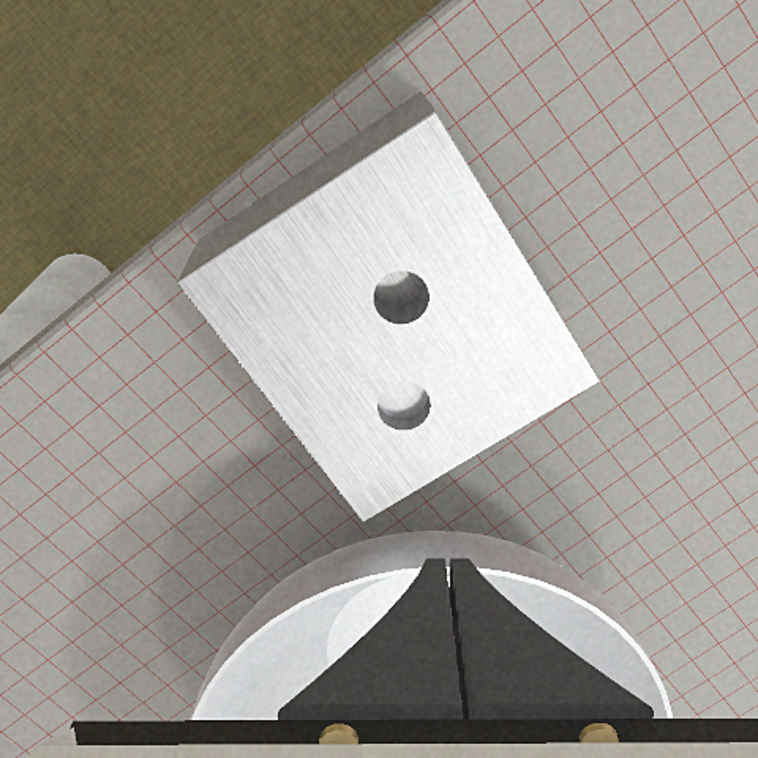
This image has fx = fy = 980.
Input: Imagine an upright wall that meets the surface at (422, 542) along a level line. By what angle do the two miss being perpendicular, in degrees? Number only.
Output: 77
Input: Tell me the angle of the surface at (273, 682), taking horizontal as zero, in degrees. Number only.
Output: 40
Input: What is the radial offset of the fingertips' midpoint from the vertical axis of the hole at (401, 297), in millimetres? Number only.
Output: 5
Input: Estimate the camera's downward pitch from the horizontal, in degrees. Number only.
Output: 67
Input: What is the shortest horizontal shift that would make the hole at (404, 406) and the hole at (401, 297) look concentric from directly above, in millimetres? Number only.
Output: 39
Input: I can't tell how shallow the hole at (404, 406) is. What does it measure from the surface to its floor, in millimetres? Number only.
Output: 10
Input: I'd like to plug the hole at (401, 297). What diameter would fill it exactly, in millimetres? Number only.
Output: 19
